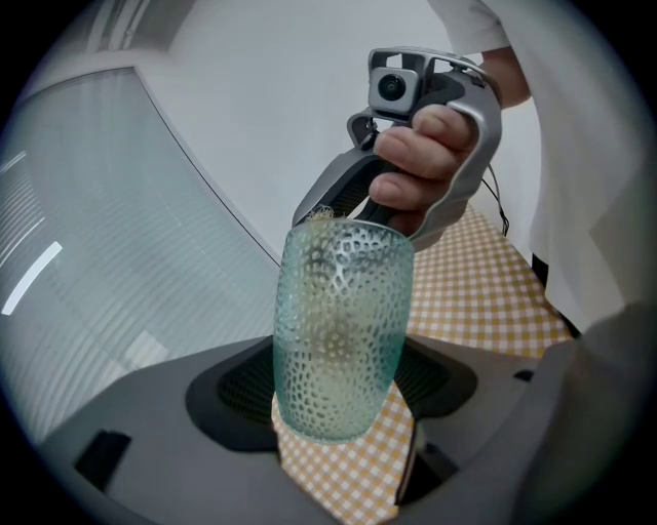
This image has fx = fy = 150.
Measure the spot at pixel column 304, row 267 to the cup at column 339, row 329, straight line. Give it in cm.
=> Roughly 3.6cm in a straight line.
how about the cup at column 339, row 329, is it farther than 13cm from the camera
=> No
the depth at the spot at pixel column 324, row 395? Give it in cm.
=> It's 6.9cm away.
